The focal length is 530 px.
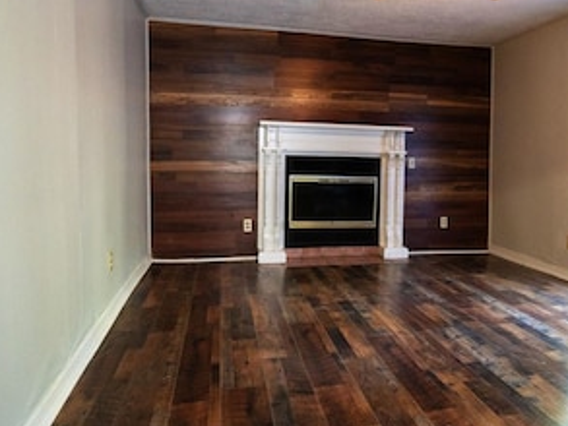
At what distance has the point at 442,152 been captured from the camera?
5388mm

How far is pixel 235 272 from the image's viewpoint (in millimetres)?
4737

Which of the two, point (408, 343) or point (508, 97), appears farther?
point (508, 97)

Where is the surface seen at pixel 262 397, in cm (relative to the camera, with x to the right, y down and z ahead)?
(-6, 74, 220)

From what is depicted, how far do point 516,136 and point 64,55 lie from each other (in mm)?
4047

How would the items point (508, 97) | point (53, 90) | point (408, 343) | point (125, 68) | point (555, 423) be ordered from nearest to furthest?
1. point (555, 423)
2. point (53, 90)
3. point (408, 343)
4. point (125, 68)
5. point (508, 97)

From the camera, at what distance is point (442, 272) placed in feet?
14.9

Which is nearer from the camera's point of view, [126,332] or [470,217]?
[126,332]

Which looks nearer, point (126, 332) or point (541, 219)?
point (126, 332)

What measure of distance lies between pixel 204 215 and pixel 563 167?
10.8ft

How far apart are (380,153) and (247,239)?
62.1 inches

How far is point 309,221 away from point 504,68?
100 inches

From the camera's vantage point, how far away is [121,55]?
379 centimetres

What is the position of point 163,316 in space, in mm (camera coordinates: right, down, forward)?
(-686, 622, 3423)

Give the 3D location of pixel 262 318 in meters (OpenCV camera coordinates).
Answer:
(-0.10, 0.64, 3.32)

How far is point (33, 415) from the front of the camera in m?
2.01

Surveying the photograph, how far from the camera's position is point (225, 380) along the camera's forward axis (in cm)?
239

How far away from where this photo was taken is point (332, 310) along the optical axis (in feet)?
11.2

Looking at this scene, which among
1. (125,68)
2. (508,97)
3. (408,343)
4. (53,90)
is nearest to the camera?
(53,90)

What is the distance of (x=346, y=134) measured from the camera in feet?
17.2

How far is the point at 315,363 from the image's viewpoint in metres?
2.54

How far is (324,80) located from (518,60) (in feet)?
6.28

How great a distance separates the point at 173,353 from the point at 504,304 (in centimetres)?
212
